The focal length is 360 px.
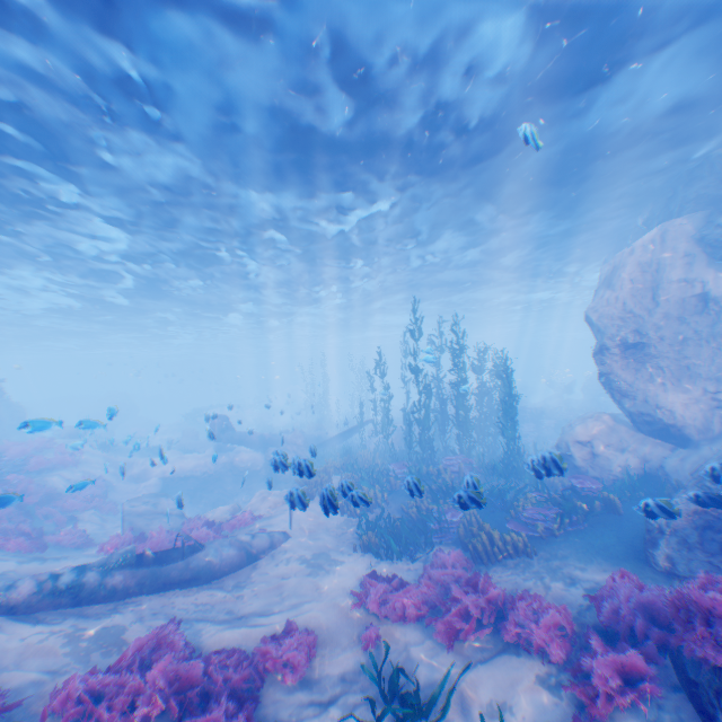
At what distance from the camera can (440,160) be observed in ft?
42.1

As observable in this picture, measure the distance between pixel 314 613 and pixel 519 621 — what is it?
433cm

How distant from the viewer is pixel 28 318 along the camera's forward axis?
33625mm

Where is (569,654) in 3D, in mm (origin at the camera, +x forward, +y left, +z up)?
(5727, -3302, -4662)

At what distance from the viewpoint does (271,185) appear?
1382 cm

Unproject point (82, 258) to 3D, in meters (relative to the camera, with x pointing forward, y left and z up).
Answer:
(20.03, 15.43, 5.67)

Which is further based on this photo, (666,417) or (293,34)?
(666,417)

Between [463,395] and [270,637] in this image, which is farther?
[463,395]

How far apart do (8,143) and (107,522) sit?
1491 cm

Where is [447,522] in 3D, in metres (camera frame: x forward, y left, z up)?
(11.14, -2.66, -5.00)

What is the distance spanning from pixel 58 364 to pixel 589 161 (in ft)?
324

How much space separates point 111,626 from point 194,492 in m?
17.8

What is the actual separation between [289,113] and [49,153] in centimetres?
791

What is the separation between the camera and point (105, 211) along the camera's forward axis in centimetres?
1509

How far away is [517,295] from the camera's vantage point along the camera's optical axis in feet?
114

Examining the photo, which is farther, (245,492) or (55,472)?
(245,492)

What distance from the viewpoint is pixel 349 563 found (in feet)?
33.7

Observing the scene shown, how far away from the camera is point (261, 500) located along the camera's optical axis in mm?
14922

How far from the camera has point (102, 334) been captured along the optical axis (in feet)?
144

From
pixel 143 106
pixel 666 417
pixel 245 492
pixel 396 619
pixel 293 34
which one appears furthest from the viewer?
pixel 245 492

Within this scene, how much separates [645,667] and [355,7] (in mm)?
12448

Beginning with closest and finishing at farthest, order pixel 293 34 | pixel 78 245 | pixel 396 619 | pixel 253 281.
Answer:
pixel 396 619 → pixel 293 34 → pixel 78 245 → pixel 253 281

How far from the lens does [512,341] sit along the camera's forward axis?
3135 inches
